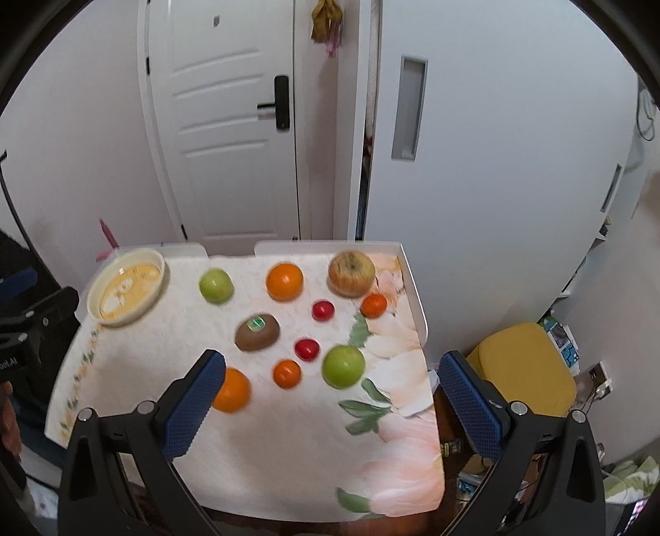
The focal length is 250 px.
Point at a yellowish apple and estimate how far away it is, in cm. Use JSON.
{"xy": [351, 273], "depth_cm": 37.1}
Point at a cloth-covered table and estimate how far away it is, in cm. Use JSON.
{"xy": [264, 433], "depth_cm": 25.1}
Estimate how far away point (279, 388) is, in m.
0.29
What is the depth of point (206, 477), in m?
0.20
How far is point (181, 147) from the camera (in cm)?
102.0
